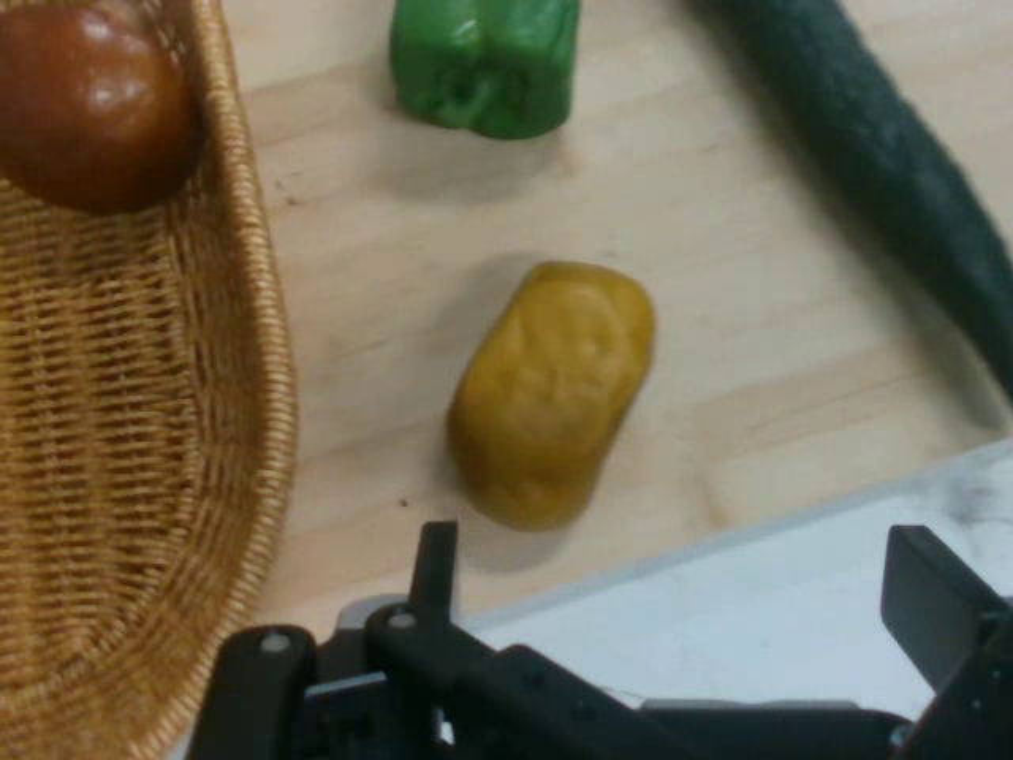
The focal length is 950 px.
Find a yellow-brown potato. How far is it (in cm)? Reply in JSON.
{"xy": [546, 391], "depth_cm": 29.5}
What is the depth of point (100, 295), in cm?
34.8
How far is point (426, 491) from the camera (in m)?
0.337
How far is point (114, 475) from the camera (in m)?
0.334
